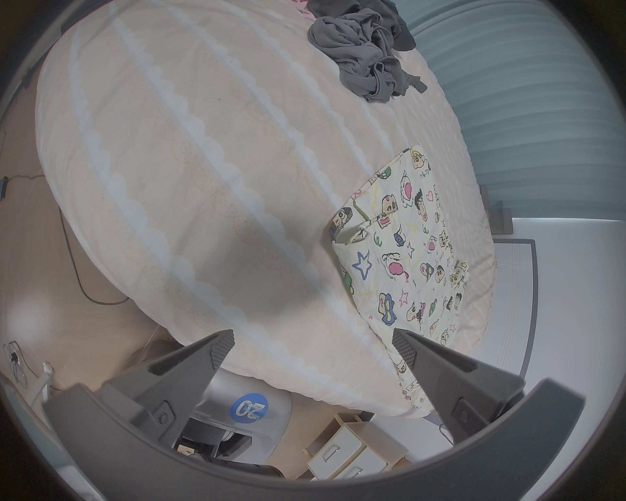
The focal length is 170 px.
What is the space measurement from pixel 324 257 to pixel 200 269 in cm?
11.5

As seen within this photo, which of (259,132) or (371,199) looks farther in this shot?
(371,199)

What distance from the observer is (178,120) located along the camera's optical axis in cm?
9.5

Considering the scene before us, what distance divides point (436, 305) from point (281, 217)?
1.394 feet

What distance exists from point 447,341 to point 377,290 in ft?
1.551

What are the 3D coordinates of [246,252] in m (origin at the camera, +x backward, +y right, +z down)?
(-0.134, -0.054, 0.002)

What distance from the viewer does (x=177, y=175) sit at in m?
0.101

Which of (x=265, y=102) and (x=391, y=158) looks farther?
(x=391, y=158)

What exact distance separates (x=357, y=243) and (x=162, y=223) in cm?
15.5

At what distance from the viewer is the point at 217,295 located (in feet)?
0.403

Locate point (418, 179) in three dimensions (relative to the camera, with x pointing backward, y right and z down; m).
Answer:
(-0.284, 0.207, -0.139)

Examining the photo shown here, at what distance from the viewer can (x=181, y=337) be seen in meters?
0.118

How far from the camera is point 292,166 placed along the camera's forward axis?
0.503 ft

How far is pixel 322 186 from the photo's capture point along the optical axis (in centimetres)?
17.3

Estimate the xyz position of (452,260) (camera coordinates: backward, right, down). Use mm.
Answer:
(-386, 387, 28)

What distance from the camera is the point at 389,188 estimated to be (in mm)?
232

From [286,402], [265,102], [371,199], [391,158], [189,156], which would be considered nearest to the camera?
[189,156]

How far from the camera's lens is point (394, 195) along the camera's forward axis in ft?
0.790

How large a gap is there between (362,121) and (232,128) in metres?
0.186

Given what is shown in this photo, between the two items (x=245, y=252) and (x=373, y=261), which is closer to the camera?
(x=245, y=252)

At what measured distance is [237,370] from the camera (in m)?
0.151

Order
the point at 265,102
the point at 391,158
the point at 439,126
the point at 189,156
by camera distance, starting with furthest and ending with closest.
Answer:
the point at 439,126 → the point at 391,158 → the point at 265,102 → the point at 189,156

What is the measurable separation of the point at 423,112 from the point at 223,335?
0.639m
